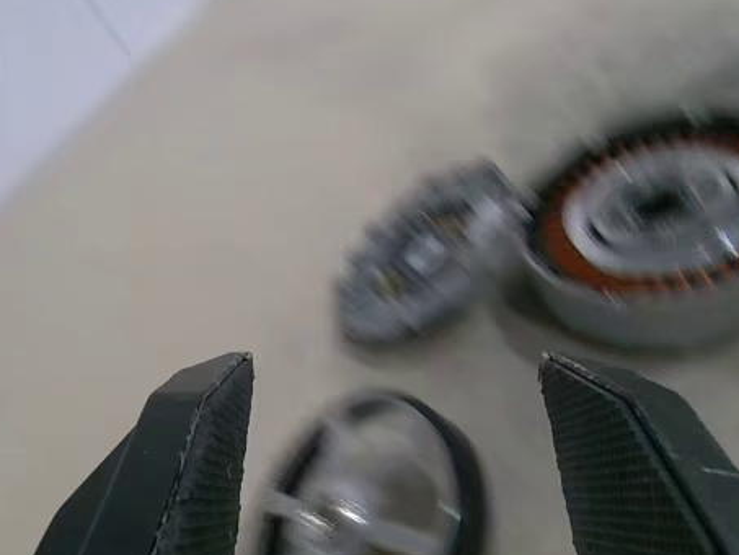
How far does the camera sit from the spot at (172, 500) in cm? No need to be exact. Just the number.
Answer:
6
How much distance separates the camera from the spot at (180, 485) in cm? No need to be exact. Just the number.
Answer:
6
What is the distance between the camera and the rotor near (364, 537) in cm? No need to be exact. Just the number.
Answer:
18
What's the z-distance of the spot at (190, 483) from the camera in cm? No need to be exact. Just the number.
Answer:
7
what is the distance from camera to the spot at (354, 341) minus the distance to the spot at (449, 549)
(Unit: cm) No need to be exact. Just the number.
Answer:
11
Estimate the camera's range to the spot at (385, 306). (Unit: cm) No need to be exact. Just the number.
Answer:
27
